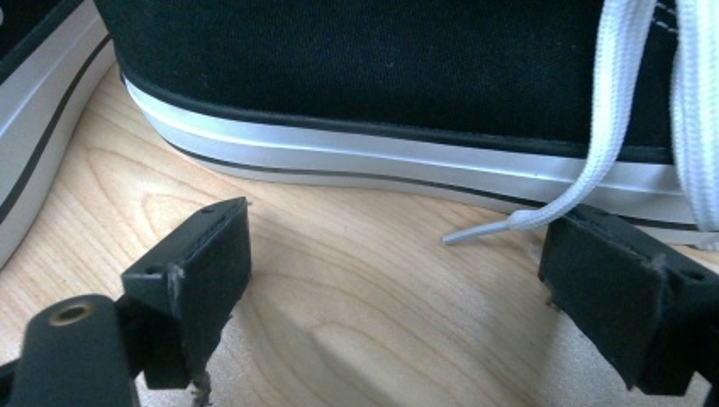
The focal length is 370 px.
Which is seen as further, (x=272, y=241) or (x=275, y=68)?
(x=272, y=241)

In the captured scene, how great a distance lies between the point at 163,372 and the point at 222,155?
2.15 inches

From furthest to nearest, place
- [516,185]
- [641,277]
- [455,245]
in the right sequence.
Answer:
[455,245]
[516,185]
[641,277]

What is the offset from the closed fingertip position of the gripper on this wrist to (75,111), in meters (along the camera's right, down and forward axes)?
(-0.107, -0.038, 0.014)

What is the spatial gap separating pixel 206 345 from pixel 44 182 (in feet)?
0.286

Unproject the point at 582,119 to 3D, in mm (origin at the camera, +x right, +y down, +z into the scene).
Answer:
(46, -17, 75)

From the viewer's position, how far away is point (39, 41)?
0.110 metres

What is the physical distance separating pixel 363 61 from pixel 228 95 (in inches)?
1.26

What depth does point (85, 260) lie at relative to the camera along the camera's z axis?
0.339 ft

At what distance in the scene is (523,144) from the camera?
80 mm

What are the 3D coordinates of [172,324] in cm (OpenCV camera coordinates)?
(-3.1, 2.0, 6.1)

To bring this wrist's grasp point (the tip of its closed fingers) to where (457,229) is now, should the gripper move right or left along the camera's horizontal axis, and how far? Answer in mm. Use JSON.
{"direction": "right", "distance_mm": 20}

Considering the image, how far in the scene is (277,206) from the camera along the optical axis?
11.1 centimetres

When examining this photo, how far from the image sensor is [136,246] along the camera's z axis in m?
0.105

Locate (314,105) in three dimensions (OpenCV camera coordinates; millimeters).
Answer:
(-10, -22, 82)

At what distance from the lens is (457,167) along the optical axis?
0.086 meters

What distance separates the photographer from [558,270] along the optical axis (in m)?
0.081

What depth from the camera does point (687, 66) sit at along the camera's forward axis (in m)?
0.060

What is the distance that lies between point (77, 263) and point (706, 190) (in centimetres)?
14.6

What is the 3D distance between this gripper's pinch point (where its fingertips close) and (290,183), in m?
0.032

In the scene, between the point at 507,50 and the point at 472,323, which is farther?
the point at 472,323

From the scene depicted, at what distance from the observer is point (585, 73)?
0.231ft

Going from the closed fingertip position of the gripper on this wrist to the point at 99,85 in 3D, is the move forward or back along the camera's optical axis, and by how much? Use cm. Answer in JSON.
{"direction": "forward", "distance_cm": 2.5}

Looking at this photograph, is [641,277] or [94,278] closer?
[641,277]

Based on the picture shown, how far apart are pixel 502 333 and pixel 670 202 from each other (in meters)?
0.048

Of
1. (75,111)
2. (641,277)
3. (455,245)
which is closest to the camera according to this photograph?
(641,277)

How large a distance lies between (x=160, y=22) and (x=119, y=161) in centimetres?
6.3
